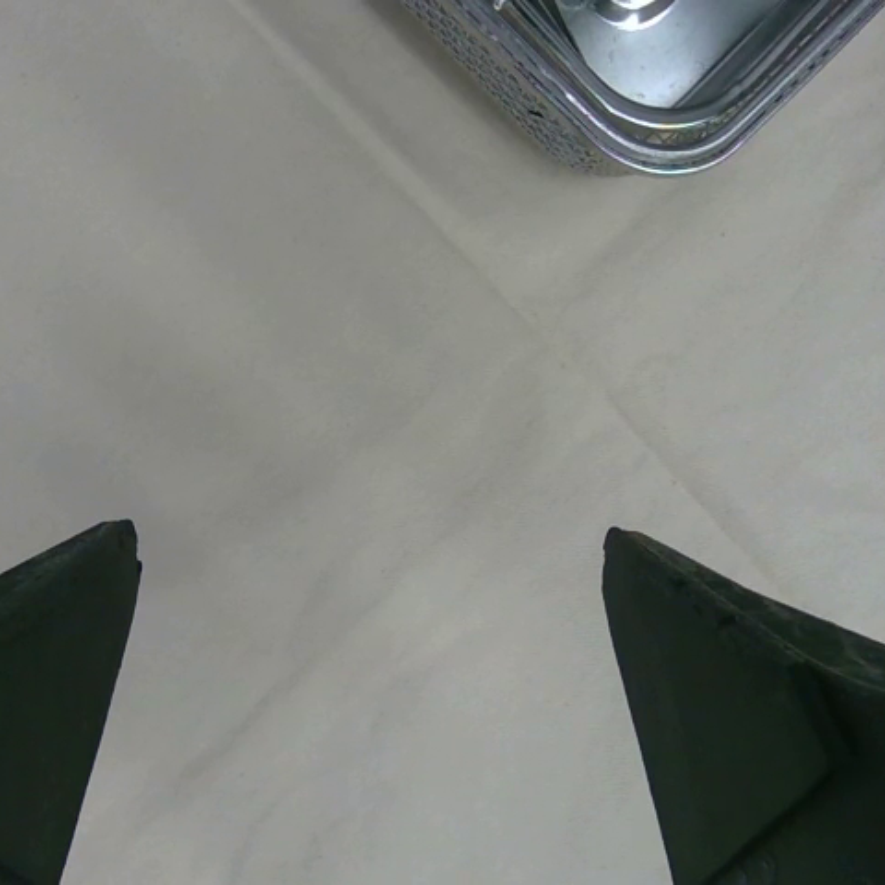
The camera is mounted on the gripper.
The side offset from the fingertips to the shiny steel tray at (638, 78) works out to 84 millimeters right.
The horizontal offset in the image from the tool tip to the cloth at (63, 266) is 104 millimeters left.
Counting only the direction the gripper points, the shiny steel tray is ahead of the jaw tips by 166 millimeters.
